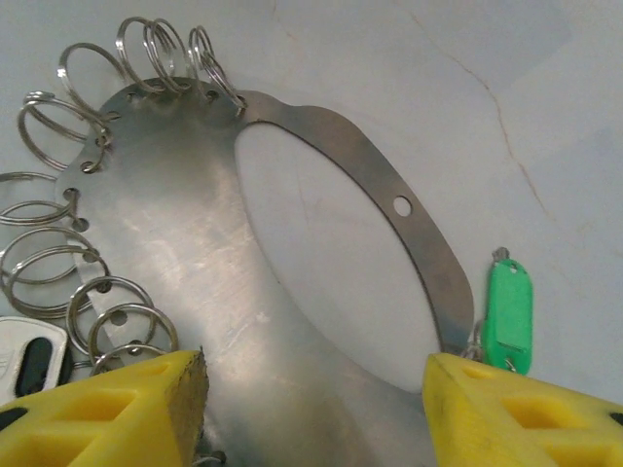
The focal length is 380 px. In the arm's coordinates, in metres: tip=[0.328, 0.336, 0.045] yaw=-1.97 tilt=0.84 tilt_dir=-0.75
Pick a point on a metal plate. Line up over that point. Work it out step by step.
Metal plate: pixel (185, 243)
Spot straight below the gripper: (279, 366)
Offset right in the picture ~ -0.033 m
Offset up in the picture ~ 0.036 m
Picture right, in the arm's axes = (cos(yaw), sin(yaw)) = (cos(-1.97), sin(-1.97)) = (-0.389, -0.921)
Picture up, in the arm's axes = (-sin(yaw), cos(yaw)) = (0.921, -0.389)
Move = offset right * picture right + offset up * picture up = -0.033 * (-0.389, -0.921) + 0.036 * (0.921, -0.389) = (0.046, 0.016) m
Goal = tip + move = (0.328, 0.336) + (0.046, 0.016) = (0.374, 0.352) m
Length of the move = sqrt(0.046**2 + 0.016**2) = 0.049 m
Lined up to begin with (within 0.02 m)? 0.049 >= 0.02, so no
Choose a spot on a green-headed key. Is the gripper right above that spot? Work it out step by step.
Green-headed key: pixel (508, 315)
Spot straight below the gripper: (279, 366)
Offset right in the picture ~ 0.095 m
Offset up in the picture ~ 0.019 m
Picture right, in the arm's axes = (cos(yaw), sin(yaw)) = (cos(-1.97), sin(-1.97)) = (-0.389, -0.921)
Picture up, in the arm's axes = (-sin(yaw), cos(yaw)) = (0.921, -0.389)
Move = offset right * picture right + offset up * picture up = 0.095 * (-0.389, -0.921) + 0.019 * (0.921, -0.389) = (-0.019, -0.095) m
Goal = tip + move = (0.328, 0.336) + (-0.019, -0.095) = (0.309, 0.241) m
Length of the move = sqrt((-0.019)**2 + (-0.095)**2) = 0.097 m
Lined up (within 0.02 m)? 0.097 >= 0.02, so no
